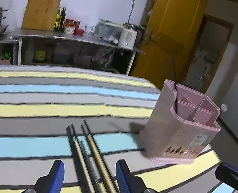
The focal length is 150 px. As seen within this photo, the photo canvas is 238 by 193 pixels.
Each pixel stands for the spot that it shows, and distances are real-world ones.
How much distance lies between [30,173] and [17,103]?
191 mm

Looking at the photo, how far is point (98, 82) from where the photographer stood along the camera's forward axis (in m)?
0.521

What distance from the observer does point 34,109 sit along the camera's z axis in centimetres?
29.6

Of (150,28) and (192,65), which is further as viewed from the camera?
(192,65)

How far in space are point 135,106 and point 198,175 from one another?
0.880ft

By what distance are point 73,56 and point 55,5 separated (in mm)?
593

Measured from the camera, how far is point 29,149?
8.13 inches

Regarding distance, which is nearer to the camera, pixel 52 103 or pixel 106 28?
pixel 52 103

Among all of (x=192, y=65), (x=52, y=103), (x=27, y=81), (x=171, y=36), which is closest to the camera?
(x=52, y=103)

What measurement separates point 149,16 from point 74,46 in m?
0.858

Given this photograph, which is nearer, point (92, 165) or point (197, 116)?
point (92, 165)

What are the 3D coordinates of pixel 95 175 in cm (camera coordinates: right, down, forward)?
(-3.4, 12.4, 21.2)

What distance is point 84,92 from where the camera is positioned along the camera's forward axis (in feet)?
1.392

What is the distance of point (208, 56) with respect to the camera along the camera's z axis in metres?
3.450

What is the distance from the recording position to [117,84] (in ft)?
1.854

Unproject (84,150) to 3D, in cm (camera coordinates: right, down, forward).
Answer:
(-5.9, 9.6, 24.9)

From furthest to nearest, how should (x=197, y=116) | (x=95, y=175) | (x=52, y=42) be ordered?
(x=52, y=42), (x=197, y=116), (x=95, y=175)

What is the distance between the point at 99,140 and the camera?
0.284 m

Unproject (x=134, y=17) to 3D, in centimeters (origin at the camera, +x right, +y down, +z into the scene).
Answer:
(23.1, -97.4, 168.3)

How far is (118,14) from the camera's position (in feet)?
5.173

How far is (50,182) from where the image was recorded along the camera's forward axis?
0.073 metres

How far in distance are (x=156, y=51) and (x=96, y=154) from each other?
157.5cm

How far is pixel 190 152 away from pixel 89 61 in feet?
4.711
